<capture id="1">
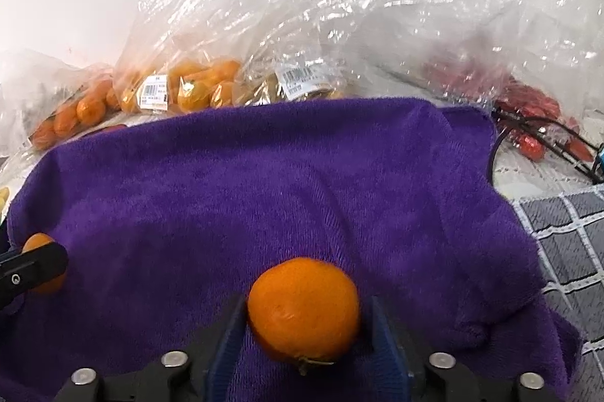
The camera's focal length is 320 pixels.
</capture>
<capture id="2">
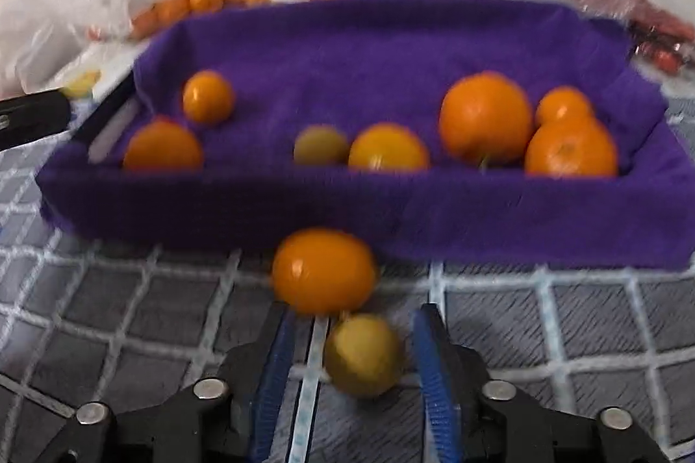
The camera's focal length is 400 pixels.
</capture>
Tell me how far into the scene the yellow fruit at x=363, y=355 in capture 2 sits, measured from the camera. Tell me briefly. Around 4.3 inches.
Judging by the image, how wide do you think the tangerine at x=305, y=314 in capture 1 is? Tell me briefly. 1.5 inches
